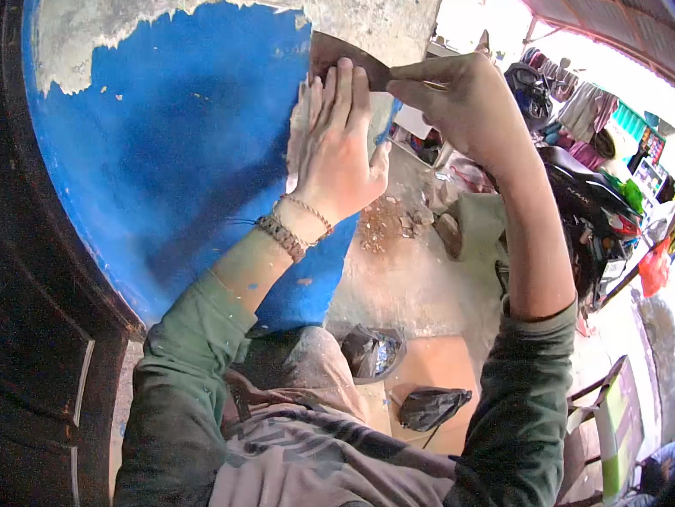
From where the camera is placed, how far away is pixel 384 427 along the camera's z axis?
2.345 ft

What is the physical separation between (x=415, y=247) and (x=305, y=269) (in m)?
0.83

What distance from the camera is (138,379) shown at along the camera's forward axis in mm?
174

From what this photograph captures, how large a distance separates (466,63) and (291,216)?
0.616ft

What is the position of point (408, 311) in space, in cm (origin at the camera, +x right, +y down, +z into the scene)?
(28.3, 23.3, 102.1)

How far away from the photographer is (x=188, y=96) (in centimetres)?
29.6

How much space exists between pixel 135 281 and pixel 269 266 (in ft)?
1.78

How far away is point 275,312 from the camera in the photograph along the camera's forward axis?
26.92 inches

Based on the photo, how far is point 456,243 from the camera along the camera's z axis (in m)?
1.29

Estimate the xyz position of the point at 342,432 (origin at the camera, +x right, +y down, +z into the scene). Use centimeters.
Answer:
(0.9, 25.7, 31.9)

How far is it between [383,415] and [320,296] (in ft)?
1.56

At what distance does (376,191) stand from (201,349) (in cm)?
21.9

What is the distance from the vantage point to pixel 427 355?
36.49 inches

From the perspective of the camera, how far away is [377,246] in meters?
1.18

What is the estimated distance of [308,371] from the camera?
583mm

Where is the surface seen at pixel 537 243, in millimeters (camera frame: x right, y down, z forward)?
(145, -6, 153)

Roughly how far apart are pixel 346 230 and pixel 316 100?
0.27 metres

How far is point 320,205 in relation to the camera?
234 millimetres
